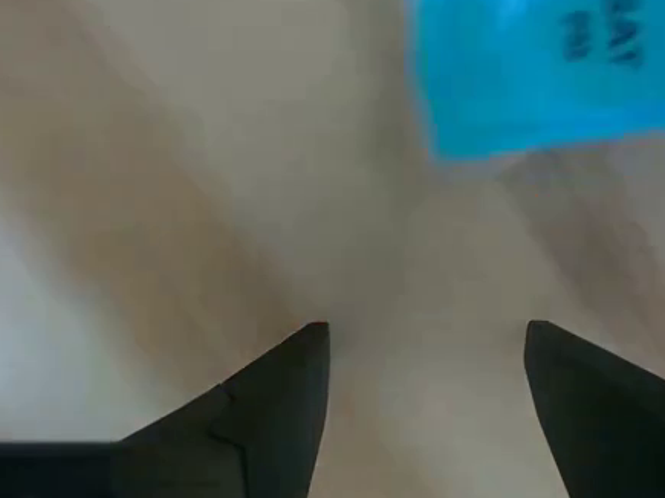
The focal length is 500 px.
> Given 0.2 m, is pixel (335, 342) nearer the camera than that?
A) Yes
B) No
A
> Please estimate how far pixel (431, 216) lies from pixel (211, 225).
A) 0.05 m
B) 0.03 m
A
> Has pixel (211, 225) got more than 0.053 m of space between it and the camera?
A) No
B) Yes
B
